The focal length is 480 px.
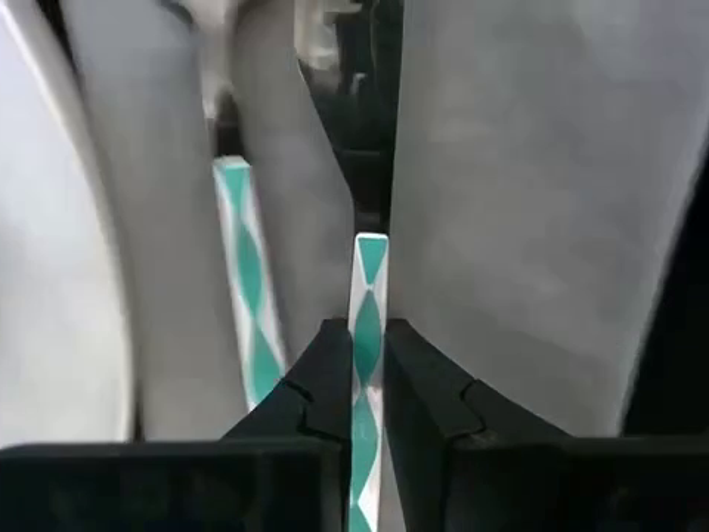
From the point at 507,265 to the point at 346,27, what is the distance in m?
0.055

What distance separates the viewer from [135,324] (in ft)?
0.420

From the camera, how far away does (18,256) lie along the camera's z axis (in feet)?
0.408

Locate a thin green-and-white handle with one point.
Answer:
(368,274)

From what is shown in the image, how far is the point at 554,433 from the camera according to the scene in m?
0.062

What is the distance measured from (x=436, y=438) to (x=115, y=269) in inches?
3.64

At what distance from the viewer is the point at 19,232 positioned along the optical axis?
4.76 inches

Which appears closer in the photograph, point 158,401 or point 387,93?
point 387,93

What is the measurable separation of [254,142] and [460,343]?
63mm

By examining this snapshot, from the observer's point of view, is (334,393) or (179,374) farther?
(179,374)

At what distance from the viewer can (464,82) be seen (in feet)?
0.286

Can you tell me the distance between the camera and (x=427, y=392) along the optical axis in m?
0.073

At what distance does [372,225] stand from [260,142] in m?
0.029

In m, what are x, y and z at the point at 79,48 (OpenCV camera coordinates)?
(-0.059, -0.047, 0.100)

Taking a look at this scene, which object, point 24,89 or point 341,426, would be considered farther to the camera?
point 24,89

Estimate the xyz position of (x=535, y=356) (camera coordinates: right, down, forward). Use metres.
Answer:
(0.039, 0.020, 0.106)

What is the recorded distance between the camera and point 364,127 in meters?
0.095

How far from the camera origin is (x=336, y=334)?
9.5cm

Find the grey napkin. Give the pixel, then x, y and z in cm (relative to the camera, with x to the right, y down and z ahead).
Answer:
(539, 222), at (3.6, -0.8, 9.5)
